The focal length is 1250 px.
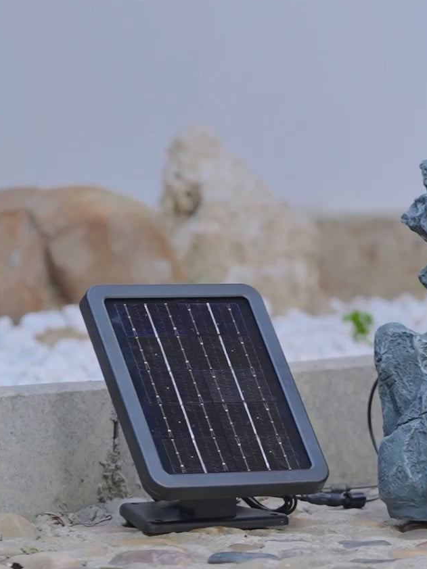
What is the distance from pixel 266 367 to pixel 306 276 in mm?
2293

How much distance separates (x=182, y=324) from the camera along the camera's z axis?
2.89 metres

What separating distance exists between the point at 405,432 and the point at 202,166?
2519 millimetres

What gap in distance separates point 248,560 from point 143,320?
2.32 ft

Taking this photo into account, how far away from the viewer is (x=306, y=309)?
17.0ft

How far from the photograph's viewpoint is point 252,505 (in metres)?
2.86

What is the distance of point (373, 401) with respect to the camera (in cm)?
362

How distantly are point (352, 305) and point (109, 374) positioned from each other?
2879 millimetres

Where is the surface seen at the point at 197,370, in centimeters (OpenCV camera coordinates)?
(-4, 20, 282)

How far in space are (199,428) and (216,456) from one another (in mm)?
77

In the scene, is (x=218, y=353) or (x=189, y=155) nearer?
(x=218, y=353)

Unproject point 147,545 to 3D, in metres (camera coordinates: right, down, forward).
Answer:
(-0.13, 0.53, 2.52)

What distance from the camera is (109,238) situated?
455 cm

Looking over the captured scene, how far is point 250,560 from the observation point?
235cm

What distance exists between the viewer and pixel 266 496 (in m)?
2.76

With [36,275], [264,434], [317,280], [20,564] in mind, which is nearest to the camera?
[20,564]

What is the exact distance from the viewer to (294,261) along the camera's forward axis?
515 centimetres

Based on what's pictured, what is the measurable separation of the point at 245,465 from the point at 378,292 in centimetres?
307

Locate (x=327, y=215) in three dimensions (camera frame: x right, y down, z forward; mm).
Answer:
(503, -302, 5469)

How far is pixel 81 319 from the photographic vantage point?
4.42 metres

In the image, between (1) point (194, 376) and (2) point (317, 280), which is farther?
(2) point (317, 280)

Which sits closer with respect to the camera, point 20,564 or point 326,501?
point 20,564

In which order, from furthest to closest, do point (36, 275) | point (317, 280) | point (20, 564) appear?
point (317, 280)
point (36, 275)
point (20, 564)
